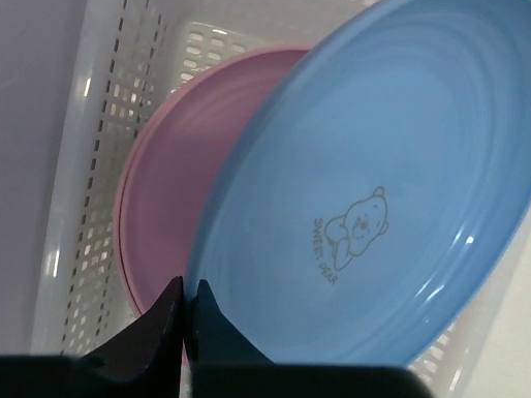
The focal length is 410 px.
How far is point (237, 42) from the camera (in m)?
0.289
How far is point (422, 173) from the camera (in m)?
0.185
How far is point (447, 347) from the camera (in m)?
0.372
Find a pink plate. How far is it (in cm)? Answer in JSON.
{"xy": [179, 152], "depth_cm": 21.7}
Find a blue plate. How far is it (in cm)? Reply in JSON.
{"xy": [371, 193], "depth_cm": 17.5}
